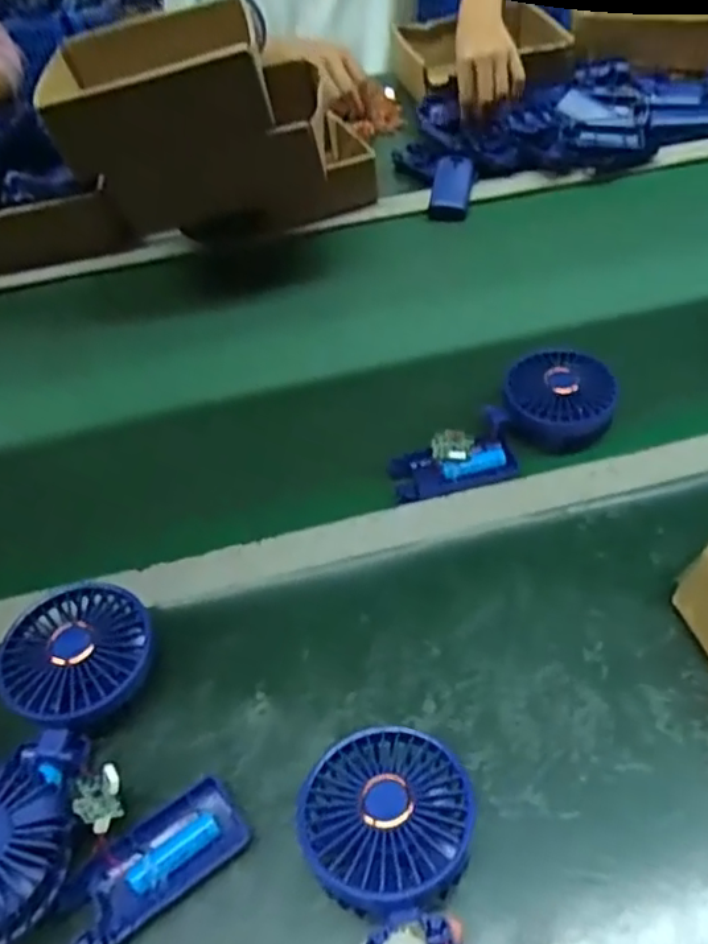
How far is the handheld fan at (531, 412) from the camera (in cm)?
58.6
